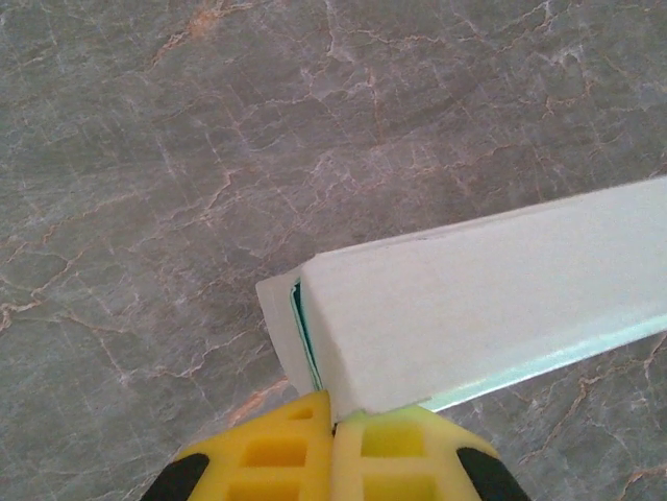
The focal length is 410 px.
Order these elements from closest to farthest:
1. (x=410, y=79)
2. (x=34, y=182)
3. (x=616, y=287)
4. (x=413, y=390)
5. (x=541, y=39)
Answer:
(x=413, y=390) < (x=616, y=287) < (x=34, y=182) < (x=410, y=79) < (x=541, y=39)

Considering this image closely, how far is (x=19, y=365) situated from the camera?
0.545 feet

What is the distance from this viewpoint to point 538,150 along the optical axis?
0.23 metres

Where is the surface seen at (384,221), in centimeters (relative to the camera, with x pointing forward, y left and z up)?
(20.8, -2.8, 1.5)

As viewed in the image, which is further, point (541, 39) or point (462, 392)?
point (541, 39)

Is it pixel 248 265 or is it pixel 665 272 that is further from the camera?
pixel 248 265

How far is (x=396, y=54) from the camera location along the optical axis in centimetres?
21.4

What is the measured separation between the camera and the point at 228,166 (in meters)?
0.19

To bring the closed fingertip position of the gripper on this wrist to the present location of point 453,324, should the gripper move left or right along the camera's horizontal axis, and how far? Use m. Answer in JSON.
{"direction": "right", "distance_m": 0.026}

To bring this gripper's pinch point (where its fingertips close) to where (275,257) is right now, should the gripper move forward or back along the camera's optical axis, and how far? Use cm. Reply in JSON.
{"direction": "forward", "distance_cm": 10.0}

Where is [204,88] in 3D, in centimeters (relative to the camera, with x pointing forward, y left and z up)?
(18.9, 5.7, 7.6)

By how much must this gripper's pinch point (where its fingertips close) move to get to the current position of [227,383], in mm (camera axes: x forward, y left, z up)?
(92, 47, -25)

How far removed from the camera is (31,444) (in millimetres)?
166

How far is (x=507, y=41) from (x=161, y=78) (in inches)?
7.41

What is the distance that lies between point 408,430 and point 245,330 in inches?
5.08

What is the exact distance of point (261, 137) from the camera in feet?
0.64

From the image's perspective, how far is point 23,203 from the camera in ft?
0.56

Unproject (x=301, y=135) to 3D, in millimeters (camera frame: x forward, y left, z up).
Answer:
(200, 13, 57)

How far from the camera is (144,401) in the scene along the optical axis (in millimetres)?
177

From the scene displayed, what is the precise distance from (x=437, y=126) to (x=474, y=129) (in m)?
0.02

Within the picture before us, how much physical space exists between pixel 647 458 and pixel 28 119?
0.37m

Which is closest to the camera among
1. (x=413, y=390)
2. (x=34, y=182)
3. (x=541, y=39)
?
(x=413, y=390)

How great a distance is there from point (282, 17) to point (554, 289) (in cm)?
17.8

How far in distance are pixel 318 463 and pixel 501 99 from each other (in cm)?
22.7

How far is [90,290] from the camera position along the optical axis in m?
0.17

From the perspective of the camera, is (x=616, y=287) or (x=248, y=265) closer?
(x=616, y=287)

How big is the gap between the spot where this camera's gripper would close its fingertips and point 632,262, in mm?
85
